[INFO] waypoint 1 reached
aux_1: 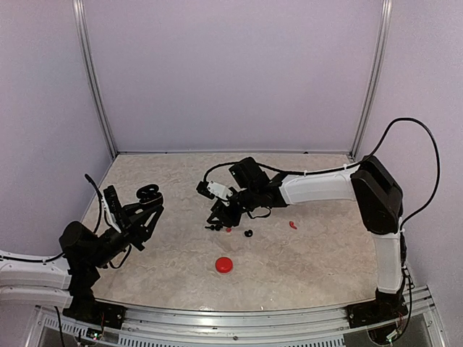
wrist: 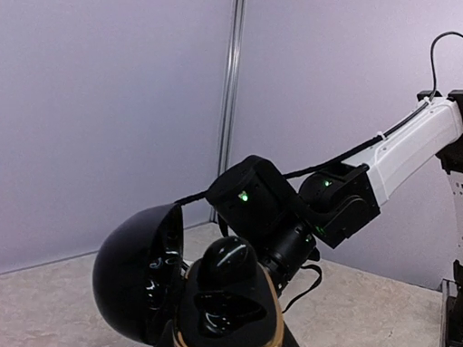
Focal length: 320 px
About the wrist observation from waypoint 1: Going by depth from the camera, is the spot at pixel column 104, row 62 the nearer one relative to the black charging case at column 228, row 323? No.
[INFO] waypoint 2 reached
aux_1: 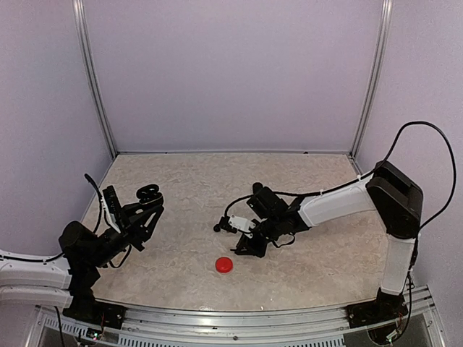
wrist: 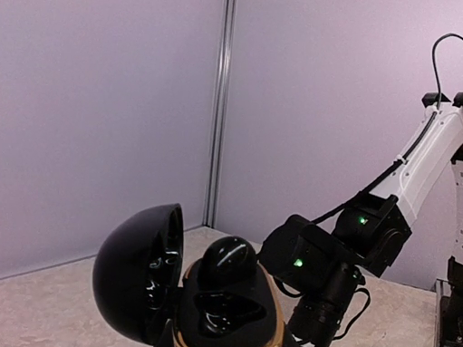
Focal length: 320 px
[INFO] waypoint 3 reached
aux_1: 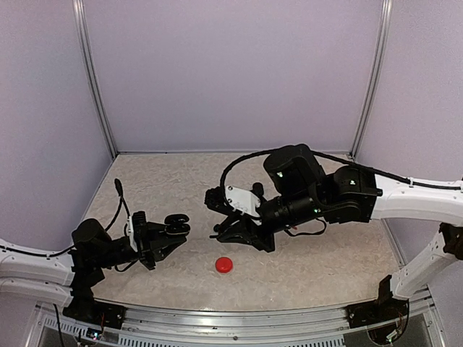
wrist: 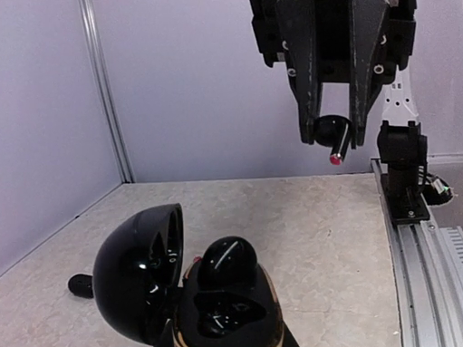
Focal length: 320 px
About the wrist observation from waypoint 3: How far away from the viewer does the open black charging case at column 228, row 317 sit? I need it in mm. 65 mm.
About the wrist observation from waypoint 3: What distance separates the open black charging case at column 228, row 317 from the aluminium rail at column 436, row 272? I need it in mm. 410 mm.
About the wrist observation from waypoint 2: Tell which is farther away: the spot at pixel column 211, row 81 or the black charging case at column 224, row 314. The spot at pixel column 211, row 81.
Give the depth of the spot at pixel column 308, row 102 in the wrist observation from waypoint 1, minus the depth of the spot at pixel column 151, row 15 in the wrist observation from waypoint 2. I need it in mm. 141 mm.
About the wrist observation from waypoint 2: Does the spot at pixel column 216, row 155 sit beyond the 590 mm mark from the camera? Yes.
